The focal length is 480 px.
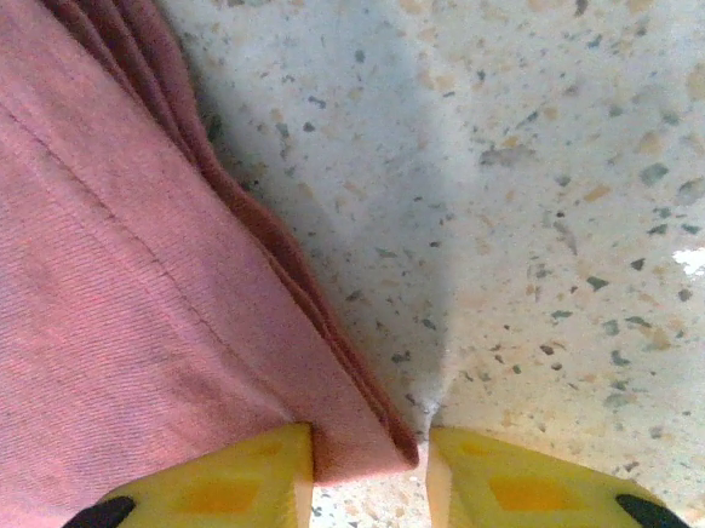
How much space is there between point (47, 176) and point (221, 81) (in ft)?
0.111

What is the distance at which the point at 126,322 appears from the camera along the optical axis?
0.089m

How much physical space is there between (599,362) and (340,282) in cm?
4.3

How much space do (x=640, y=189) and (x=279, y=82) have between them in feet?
0.173

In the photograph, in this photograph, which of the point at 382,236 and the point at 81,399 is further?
the point at 81,399

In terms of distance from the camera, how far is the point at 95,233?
0.082 meters

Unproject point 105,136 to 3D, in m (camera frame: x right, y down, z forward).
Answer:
(-0.038, -0.020, 0.073)

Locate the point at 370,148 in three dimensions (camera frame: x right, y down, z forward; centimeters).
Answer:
(0.3, -1.7, 7.1)

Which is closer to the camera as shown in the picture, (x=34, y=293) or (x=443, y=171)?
(x=443, y=171)

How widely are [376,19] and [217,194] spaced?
3.5 centimetres

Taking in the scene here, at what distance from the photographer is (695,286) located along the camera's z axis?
0.209 ft

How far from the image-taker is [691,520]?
0.078 m

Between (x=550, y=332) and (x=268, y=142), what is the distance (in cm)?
5.4

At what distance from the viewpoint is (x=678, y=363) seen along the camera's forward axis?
0.069 meters

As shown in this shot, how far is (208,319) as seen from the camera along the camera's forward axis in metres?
0.083

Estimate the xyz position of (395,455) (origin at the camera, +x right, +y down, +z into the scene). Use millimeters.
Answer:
(8, 36, 87)

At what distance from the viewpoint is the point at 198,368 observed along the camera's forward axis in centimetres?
8.9

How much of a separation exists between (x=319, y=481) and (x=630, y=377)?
0.200 feet

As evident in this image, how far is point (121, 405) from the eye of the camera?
0.320 ft

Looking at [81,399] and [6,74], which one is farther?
[81,399]

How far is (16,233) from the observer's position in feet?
0.290
